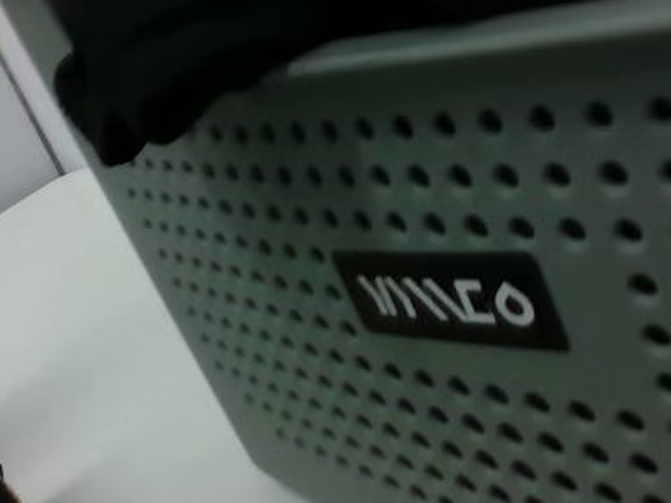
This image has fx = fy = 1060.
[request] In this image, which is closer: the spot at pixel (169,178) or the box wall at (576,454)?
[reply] The box wall at (576,454)
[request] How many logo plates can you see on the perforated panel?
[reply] There is one logo plate on it.
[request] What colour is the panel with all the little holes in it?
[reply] The panel is a greyish green.
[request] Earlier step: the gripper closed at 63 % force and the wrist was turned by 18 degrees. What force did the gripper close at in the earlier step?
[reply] 63 %
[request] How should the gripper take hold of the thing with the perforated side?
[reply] Grip its edge firmly, without scraping the face.
